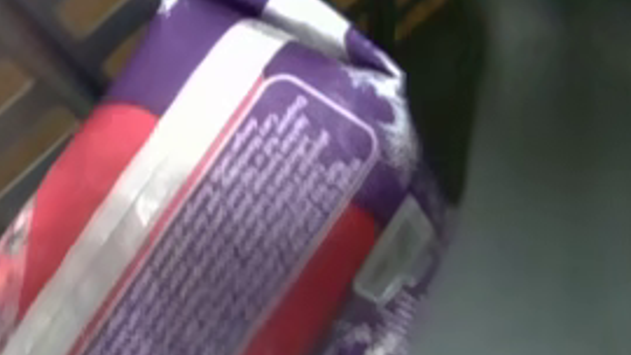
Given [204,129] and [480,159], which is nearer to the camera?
[204,129]

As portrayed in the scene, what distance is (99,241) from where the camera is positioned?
4.49 inches

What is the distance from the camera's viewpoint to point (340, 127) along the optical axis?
0.391 ft

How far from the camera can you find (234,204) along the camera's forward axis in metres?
0.117

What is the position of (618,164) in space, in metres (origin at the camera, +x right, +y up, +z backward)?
(0.087, 0.003, -0.248)

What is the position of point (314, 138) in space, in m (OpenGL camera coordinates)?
(-0.001, 0.006, -0.119)

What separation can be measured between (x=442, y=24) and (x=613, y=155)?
2.50 inches

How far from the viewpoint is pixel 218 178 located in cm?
11.6

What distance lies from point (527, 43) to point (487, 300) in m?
0.080

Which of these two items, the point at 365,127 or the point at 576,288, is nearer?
the point at 365,127

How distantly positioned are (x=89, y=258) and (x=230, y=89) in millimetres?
34

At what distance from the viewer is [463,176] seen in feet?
0.811

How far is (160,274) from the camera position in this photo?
0.115 metres

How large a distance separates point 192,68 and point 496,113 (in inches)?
5.96

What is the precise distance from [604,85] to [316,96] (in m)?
0.159

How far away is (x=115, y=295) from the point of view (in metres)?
0.113

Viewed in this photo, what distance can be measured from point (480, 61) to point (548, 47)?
0.020 metres

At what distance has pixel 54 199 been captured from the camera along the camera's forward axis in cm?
11.8

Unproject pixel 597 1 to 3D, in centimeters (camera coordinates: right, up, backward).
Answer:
(8.3, 5.3, -25.5)

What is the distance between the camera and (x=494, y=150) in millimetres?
249
